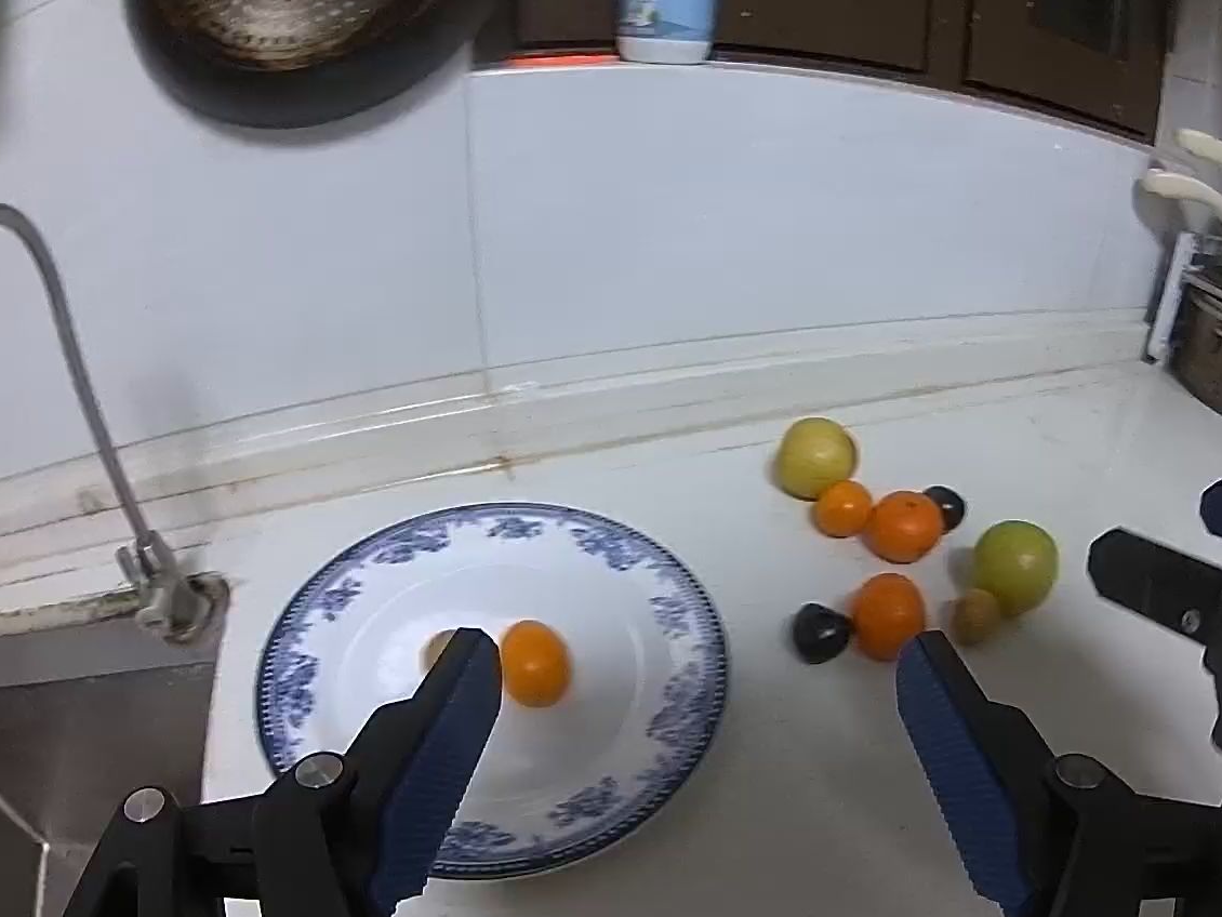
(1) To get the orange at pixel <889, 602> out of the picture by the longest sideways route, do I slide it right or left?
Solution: Left
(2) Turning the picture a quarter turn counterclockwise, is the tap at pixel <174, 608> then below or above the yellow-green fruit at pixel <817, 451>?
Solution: Below
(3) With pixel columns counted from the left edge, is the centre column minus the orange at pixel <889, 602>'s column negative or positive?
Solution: Negative
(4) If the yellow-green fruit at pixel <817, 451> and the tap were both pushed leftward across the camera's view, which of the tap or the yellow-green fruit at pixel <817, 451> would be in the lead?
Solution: The tap
